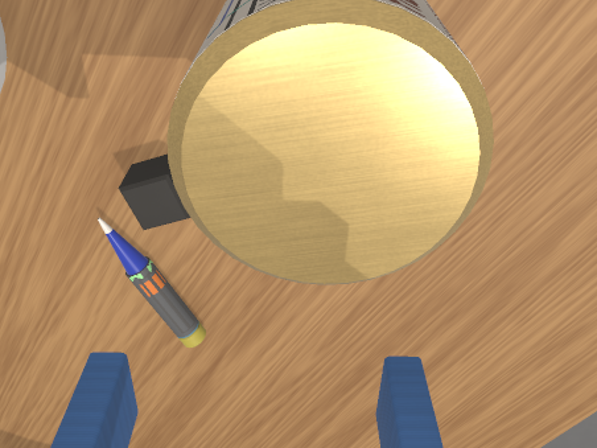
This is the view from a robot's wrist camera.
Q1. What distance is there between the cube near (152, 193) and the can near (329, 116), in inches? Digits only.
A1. 5.3

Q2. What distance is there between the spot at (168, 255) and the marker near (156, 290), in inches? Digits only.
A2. 0.7

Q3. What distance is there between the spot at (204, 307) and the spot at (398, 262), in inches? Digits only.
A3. 7.3

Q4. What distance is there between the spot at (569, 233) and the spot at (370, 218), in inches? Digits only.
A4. 7.0

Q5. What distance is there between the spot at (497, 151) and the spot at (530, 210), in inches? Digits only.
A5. 1.5

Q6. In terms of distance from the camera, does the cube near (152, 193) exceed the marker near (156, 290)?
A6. no

